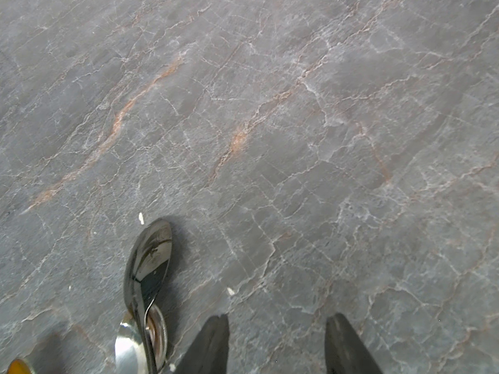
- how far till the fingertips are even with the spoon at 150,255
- Around 7.2 cm to go.
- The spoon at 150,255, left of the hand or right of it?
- Left, no doubt.
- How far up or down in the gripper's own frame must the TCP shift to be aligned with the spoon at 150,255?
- Move the gripper 3.6 cm down.
